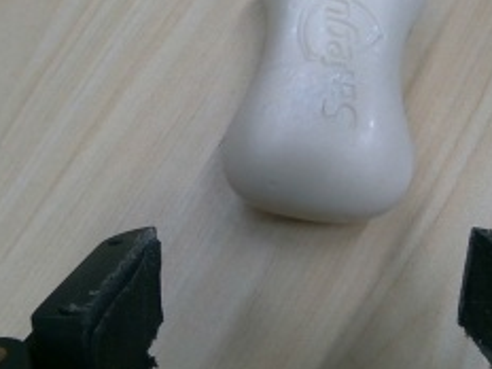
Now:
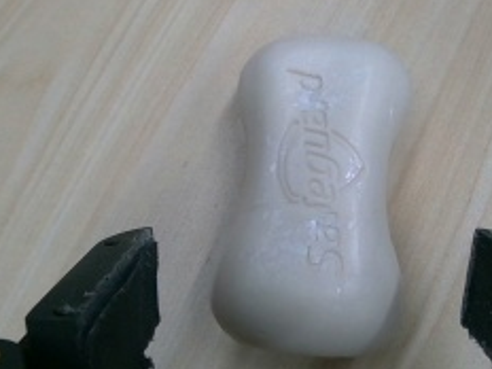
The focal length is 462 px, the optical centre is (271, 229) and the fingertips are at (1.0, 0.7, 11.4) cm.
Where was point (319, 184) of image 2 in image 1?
[338, 46]
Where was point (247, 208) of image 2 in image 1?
[265, 68]
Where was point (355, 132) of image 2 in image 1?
[375, 2]
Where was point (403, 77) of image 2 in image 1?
out of view
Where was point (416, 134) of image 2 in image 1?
[432, 34]
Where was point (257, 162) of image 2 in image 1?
[278, 27]
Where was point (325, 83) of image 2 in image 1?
out of view
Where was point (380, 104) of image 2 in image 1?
out of view
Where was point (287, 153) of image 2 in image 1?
[308, 18]
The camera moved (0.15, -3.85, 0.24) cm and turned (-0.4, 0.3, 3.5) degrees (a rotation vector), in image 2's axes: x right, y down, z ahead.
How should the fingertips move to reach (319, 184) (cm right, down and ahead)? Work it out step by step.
Same point in image 1: (338, 46)
Lens distortion: small
Without the rotation = (338, 46) rotated by (0.4, -0.3, -3.5) degrees = (324, 39)
Shift in y = 39 - 184 = -145 px
Pixels from centre = 39 - 229 = -190 px
Depth = (focal length · move down - pixels from centre · move ahead) / shift = (462 · (-3.85) - (-190) · 0.24) / (-145) = (-1778.7 - (-45.6)) / (-145) = -1733.1 / (-145) = 12.0 cm
Right of the camera = (x - centre x) · depth / focal length = (319 - 271) · 12.0 / 462 = 1.2 cm
Down from the camera = (y - centre y) · depth / focal length = (184 - 229) · 12.0 / 462 = -1.2 cm
From the fingertips = (right, down, depth) - fingertips = (1.2, -1.2, 12.0) - (1.0, 0.7, 11.4) = (0.2, -1.9, 0.6) cm
Is that point where the fingertips would close? maybe
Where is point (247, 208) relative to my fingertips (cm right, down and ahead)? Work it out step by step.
Same point in image 1: (265, 68)
Lens distortion: small
Without the rotation = (265, 68) rotated by (0.4, -0.3, -3.5) degrees = (253, 65)
Shift in y = 65 - 208 = -143 px
Pixels from centre = 65 - 229 = -164 px
Depth = (focal length · move down - pixels from centre · move ahead) / shift = (462 · (-3.85) - (-164) · 0.24) / (-143) = (-1778.7 - (-39.36)) / (-143) = -1739.34 / (-143) = 12.2 cm
Right of the camera = (x - centre x) · depth / focal length = (247 - 271) · 12.2 / 462 = -0.6 cm
Down from the camera = (y - centre y) · depth / focal length = (208 - 229) · 12.2 / 462 = -0.6 cm
From the fingertips = (right, down, depth) - fingertips = (-0.6, -0.6, 12.2) - (1.0, 0.7, 11.4) = (-1.6, -1.3, 0.8) cm
Is that point where the fingertips would close? maybe
